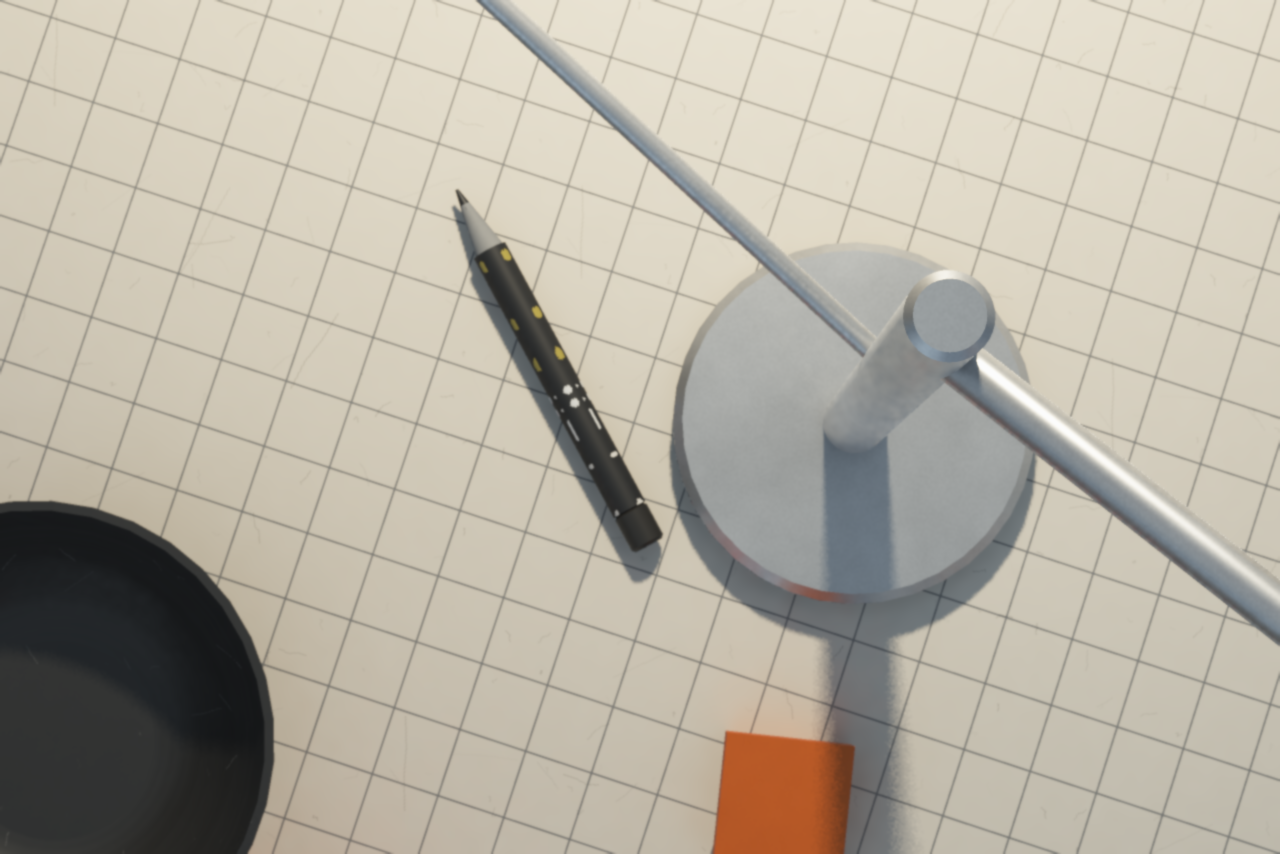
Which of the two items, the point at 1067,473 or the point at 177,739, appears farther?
the point at 177,739

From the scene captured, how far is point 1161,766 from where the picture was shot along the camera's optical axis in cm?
99.2

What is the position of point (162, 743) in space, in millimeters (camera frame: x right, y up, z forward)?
(-151, -100, 989)

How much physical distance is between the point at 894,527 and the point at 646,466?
82mm

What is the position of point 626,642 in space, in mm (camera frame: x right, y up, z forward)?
(-4, -69, 995)

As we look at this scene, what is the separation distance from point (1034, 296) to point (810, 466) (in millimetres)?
93

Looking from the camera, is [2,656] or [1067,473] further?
[2,656]

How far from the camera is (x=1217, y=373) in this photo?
100.1cm

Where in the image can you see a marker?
(560, 382)

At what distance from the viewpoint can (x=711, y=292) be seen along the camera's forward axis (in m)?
1.003

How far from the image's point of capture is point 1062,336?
1.002 meters

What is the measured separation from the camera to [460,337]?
1002 mm

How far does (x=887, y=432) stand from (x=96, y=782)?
0.919 ft

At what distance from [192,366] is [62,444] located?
0.048 metres

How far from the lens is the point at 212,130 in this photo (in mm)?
1007

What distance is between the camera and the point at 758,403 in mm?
986

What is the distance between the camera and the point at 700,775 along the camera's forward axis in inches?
39.06
